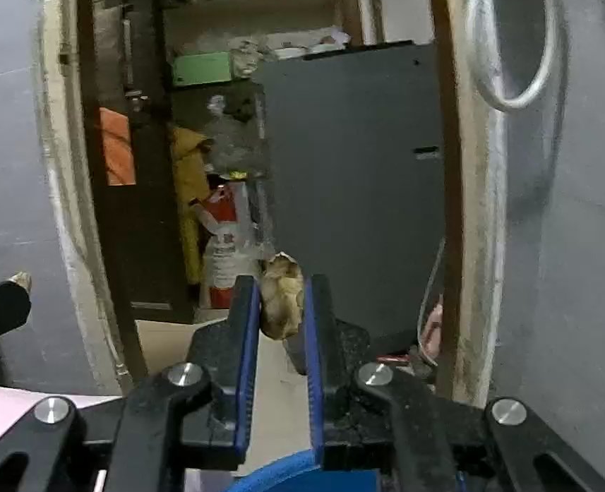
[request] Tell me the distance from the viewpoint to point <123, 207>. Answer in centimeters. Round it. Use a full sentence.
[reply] The range from the camera to point <123, 207> is 145 centimeters.
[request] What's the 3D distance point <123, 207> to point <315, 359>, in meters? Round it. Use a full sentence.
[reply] The direct distance between point <123, 207> and point <315, 359> works out to 1.51 meters.
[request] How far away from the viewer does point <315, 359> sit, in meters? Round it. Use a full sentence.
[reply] Measured from the camera, point <315, 359> is 0.09 meters away.
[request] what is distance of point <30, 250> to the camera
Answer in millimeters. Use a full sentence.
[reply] The distance from the camera to point <30, 250> is 655 millimeters.
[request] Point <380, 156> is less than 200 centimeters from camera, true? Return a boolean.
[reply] True
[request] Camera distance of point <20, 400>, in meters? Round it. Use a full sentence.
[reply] Point <20, 400> sits 0.33 meters from the camera.
